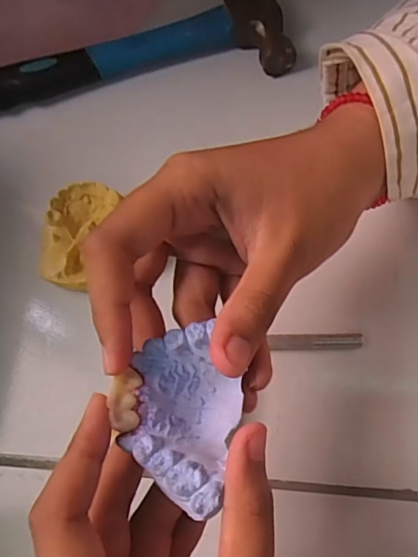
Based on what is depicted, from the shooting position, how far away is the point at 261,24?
0.334 metres

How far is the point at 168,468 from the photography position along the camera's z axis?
153 mm

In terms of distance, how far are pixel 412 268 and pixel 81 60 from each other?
0.804 feet

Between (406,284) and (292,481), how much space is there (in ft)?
0.420

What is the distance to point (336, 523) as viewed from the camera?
8.83 inches

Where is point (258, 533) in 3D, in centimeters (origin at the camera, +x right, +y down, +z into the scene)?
(1.5, 7.8, 13.9)

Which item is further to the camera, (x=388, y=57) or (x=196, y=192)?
(x=388, y=57)

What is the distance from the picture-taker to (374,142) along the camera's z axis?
199mm

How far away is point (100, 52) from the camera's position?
344mm

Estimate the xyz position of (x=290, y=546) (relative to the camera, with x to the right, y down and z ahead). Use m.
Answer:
(0.040, 0.132, 0.223)

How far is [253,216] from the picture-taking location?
18.3cm

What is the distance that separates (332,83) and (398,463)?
21.2 cm

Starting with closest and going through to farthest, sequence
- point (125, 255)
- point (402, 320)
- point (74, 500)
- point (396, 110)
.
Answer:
1. point (74, 500)
2. point (125, 255)
3. point (396, 110)
4. point (402, 320)

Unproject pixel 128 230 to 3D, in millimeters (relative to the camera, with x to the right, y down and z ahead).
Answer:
(-25, -14, 169)

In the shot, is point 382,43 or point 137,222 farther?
point 382,43

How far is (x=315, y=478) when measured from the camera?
0.235 meters

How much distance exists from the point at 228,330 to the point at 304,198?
5.9 centimetres

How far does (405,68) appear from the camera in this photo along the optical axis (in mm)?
209

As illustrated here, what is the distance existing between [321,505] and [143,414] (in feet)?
0.391

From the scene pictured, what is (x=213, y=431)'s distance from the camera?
17.4 centimetres

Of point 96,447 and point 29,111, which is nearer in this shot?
point 96,447

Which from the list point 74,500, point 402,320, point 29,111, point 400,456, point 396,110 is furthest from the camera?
point 29,111
